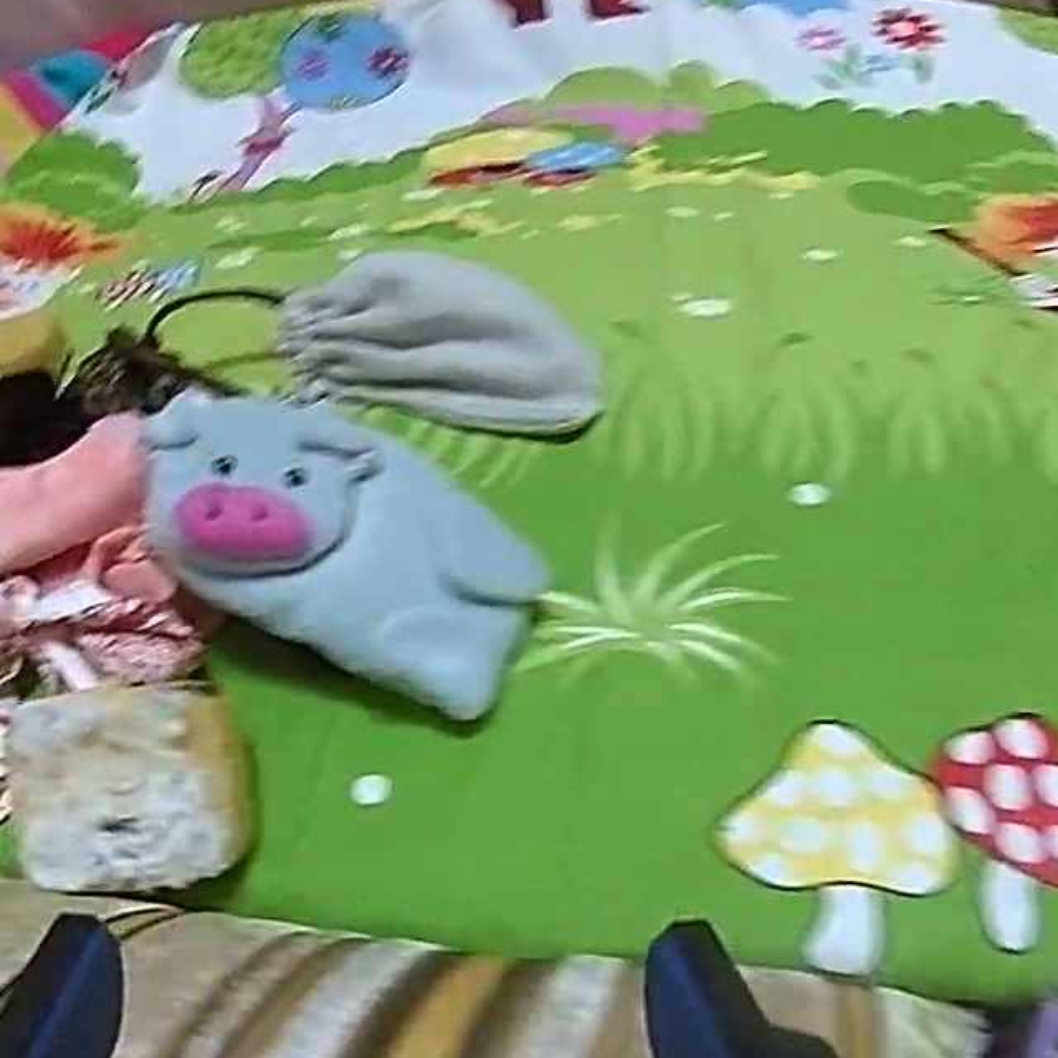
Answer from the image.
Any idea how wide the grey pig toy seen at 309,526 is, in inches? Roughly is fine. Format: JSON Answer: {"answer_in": 3}
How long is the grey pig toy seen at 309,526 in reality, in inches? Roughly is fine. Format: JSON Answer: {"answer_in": 5}
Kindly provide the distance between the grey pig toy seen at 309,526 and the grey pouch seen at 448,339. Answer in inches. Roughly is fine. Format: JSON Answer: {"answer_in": 6}
